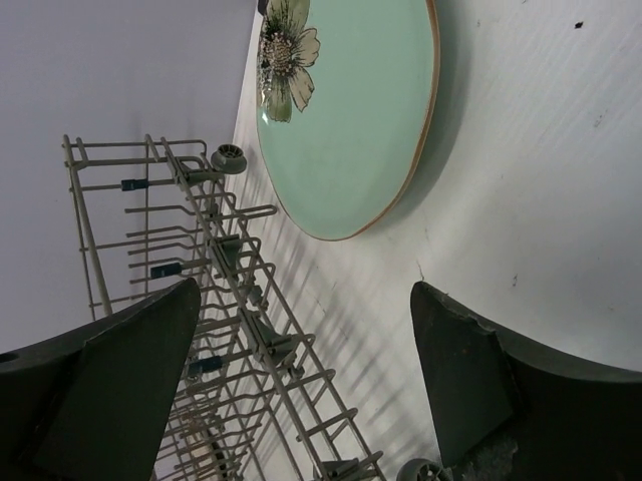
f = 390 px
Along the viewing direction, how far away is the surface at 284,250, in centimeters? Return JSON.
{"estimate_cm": 38.2}
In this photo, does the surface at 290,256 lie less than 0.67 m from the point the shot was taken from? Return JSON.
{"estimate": true}
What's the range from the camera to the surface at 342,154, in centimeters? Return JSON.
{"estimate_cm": 28.2}
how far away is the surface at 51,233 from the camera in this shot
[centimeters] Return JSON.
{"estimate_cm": 42.9}
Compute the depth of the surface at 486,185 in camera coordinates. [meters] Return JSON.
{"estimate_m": 0.190}
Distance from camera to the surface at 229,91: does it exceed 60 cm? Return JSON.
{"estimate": false}
